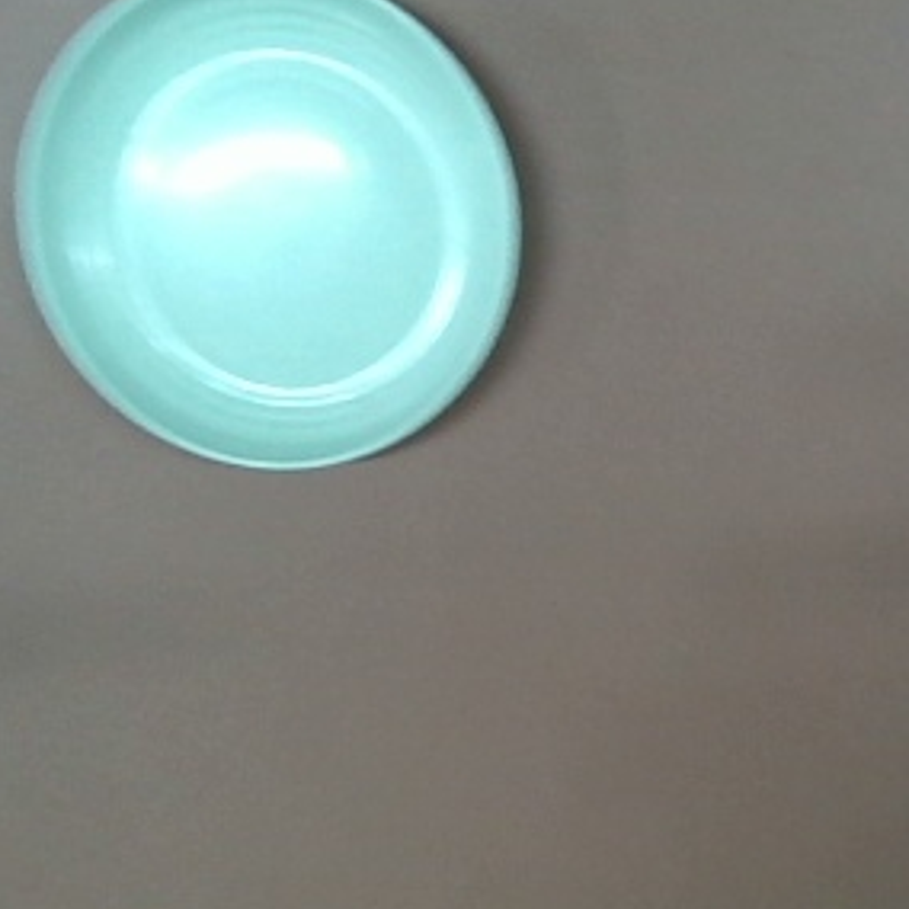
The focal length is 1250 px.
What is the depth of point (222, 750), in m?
0.586
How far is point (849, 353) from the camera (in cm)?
53.5
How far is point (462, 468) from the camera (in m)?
0.549
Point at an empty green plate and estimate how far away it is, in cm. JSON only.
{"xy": [273, 216], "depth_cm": 51.6}
